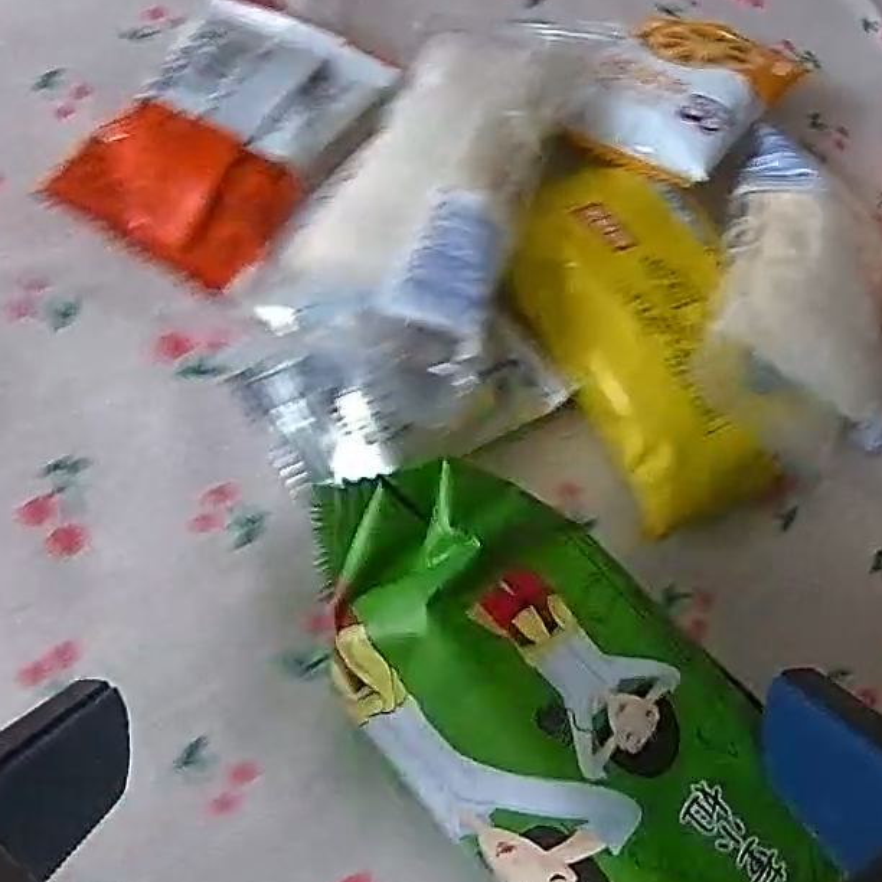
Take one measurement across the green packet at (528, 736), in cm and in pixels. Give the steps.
Physical span ≈ 4.8 cm
Edge pixels: (442, 822), (661, 607)
Span in the image = √((661 − 442)² + (822 − 607)²) = 307 px
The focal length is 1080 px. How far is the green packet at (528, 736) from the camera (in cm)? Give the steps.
Distance = focal length × physical span / span in the image = 1080 × 4.8 / 307 = 16.9 cm
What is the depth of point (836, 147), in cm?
27.9
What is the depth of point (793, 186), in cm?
23.0
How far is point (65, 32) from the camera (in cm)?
23.4
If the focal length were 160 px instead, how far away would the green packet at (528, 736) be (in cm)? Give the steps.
Distance = focal length × physical span / span in the image = 160 × 4.8 / 307 = 2.5 cm
